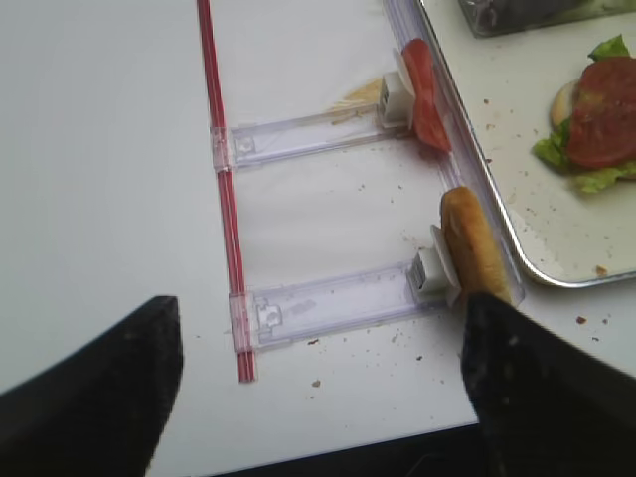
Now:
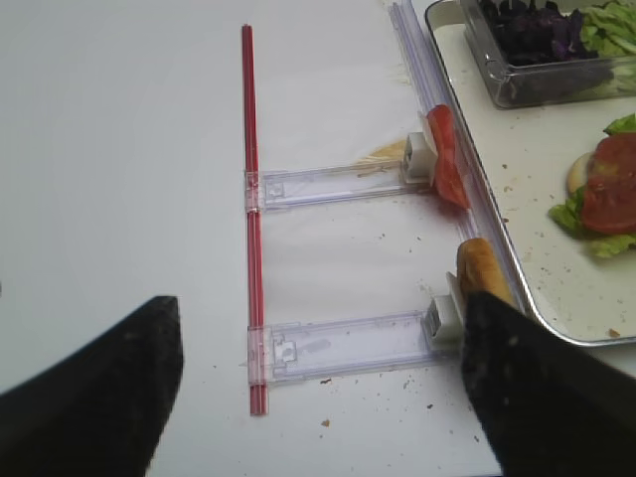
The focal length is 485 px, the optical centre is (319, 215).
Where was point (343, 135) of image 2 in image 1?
[313, 79]
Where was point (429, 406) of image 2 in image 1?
[419, 358]
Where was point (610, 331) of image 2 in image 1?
[597, 268]
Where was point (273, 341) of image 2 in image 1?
[257, 306]
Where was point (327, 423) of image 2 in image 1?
[318, 384]
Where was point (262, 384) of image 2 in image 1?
[249, 350]
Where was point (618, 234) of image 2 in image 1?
[605, 167]
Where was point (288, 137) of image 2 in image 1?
[254, 85]
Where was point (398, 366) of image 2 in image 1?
[386, 320]
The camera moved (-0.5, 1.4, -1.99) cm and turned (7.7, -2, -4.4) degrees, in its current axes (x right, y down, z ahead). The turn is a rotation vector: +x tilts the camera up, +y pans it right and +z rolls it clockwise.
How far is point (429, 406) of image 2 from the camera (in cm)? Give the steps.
In image 1: (419, 358)
Lens distortion: small
With the camera's turn undone = (419, 358) rotated by (-7.7, 2, 4.4) degrees = (428, 442)
Disparity in y = 442 - 406 = 36 px
Pixels from centre = 442 - 215 = 227 px
Depth = (focal length * move down - pixels from centre * move ahead) / disparity = (485 * 1.4 - 227 * (-1.99)) / 36 = (679 - (-451.73)) / 36 = 1130.73 / 36 = 31.4 cm
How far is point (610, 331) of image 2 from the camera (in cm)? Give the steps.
In image 1: (597, 268)
Lens distortion: small
With the camera's turn undone = (597, 268) rotated by (-7.7, 2, 4.4) degrees = (620, 360)
Disparity in y = 360 - 331 = 29 px
Pixels from centre = 360 - 215 = 145 px
Depth = (focal length * move down - pixels from centre * move ahead) / disparity = (485 * 1.4 - 145 * (-1.99)) / 29 = (679 - (-288.55)) / 29 = 967.55 / 29 = 33.4 cm
